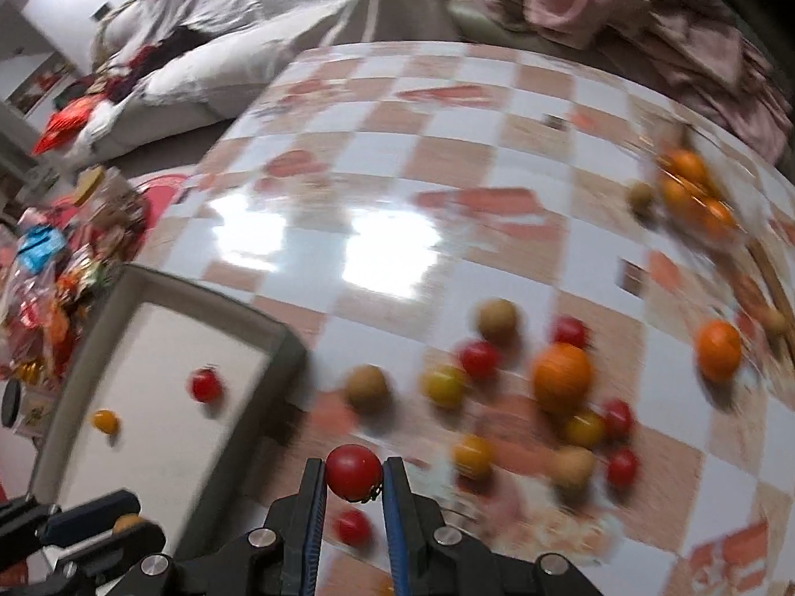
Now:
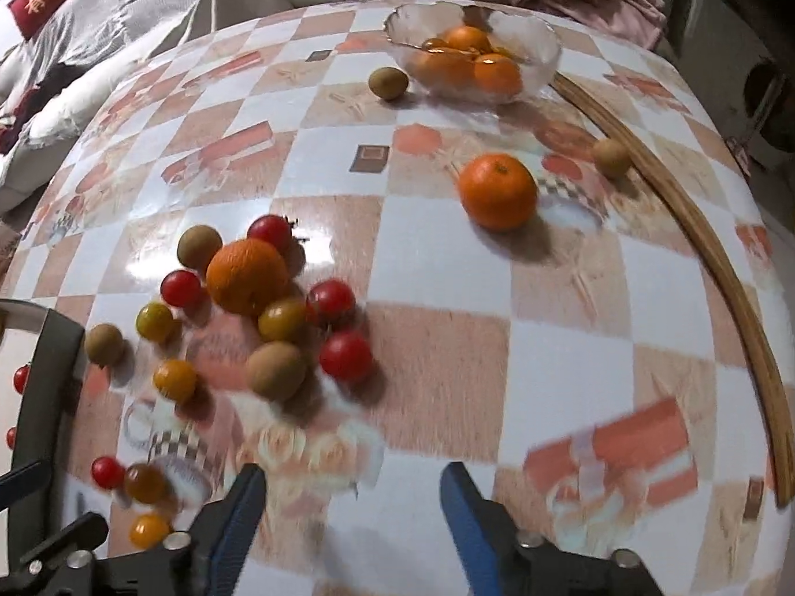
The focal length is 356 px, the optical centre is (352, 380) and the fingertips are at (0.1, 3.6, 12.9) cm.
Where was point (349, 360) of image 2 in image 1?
[628, 473]
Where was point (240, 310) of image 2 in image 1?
[549, 407]
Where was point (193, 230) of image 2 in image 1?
[496, 302]
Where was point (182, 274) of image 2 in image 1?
[488, 348]
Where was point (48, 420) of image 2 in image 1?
[247, 443]
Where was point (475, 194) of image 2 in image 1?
[711, 354]
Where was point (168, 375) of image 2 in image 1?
[478, 454]
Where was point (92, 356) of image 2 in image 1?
[353, 398]
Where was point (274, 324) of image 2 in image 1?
[585, 432]
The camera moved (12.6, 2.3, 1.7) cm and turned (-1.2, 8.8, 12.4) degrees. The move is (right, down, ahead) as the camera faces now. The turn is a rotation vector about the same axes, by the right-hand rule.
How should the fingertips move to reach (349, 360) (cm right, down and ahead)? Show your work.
In image 1: (628, 473)
Lens distortion: too large to triangulate
Depth by eye ≈ 13.8 cm
Right of the camera = (x − centre x) × depth ÷ focal length = (349 − 352) × 13.8 ÷ 356 = -0.1 cm
Down from the camera = (y − centre y) × depth ÷ focal length = (360 − 380) × 13.8 ÷ 356 = -0.8 cm
Offset = (right, down, depth) − fingertips = (-0.1, -0.8, 13.8) − (0.1, 3.6, 12.9) = (-0.2, -4.4, 0.9) cm
Between the fingers? no
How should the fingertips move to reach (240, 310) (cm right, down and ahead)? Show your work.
In image 1: (549, 407)
Lens distortion: too large to triangulate
Depth by eye ≈ 15.2 cm
Right of the camera ≈ -5.0 cm
Down from the camera ≈ -3.2 cm
Offset = (right, down, depth) − fingertips = (-5.0, -3.2, 15.2) − (0.1, 3.6, 12.9) = (-5.1, -6.8, 2.3) cm
Between the fingers? no
